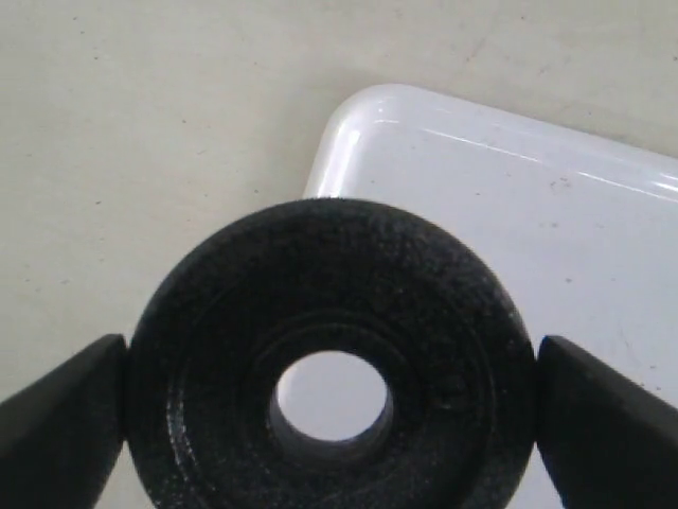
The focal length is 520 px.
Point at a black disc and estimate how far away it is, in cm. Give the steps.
Pixel: (363, 280)
Endpoints: (130, 354), (533, 354)
Apparent size = 533 - 130 = 403 px
Real size ≈ 7.9 cm
Distance from the camera = focal length · real size / apparent size = 520 · 7.9 / 403 = 10.2 cm
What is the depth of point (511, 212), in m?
0.231
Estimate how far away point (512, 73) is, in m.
0.234
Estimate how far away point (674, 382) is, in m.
0.218
